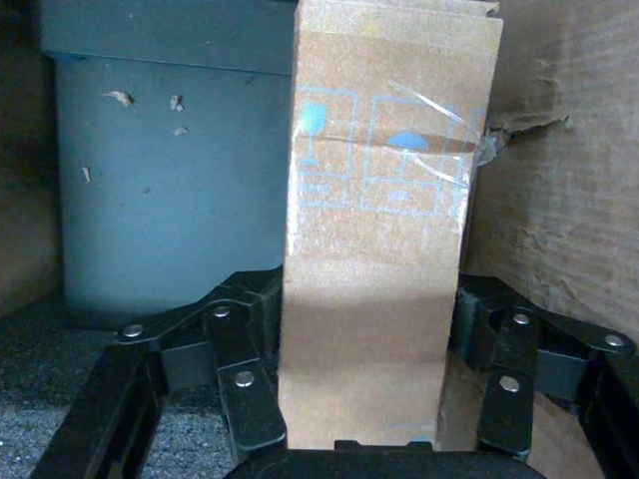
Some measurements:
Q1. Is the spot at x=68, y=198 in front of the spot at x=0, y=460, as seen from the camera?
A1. No.

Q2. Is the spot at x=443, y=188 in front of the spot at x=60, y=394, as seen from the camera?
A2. Yes.

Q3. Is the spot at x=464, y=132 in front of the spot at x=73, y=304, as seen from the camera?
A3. Yes.

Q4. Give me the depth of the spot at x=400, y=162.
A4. 0.118m.

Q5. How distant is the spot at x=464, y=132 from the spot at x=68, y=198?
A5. 0.277m.

